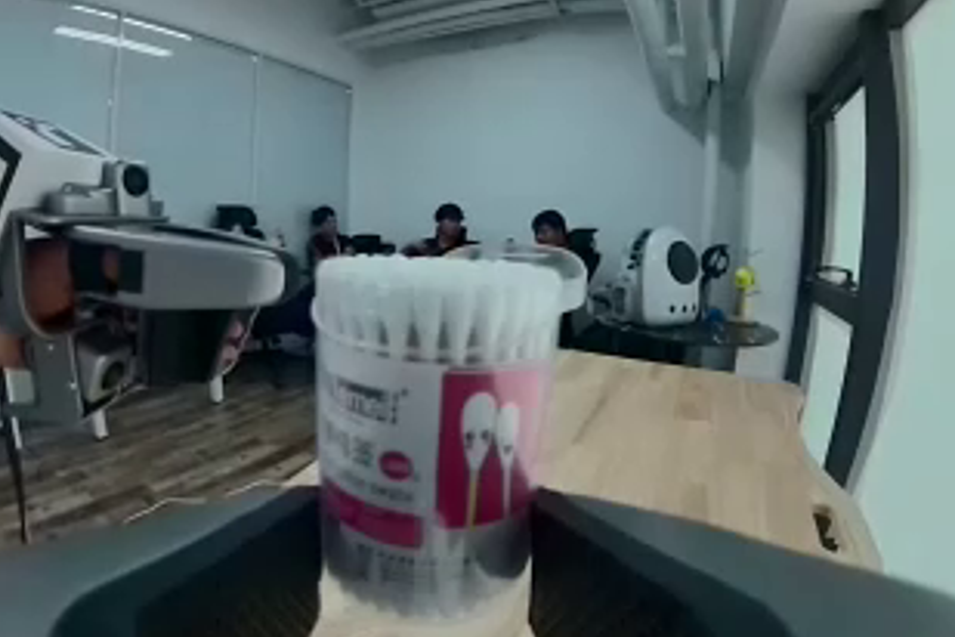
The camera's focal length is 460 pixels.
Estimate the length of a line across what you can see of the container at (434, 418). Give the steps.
True size ≈ 4.3 cm
Edges: (316, 434), (542, 434)
Size in the image = 542 - 316 = 226 px
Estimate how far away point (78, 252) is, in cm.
18.6
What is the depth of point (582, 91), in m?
3.463
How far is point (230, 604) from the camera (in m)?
0.061
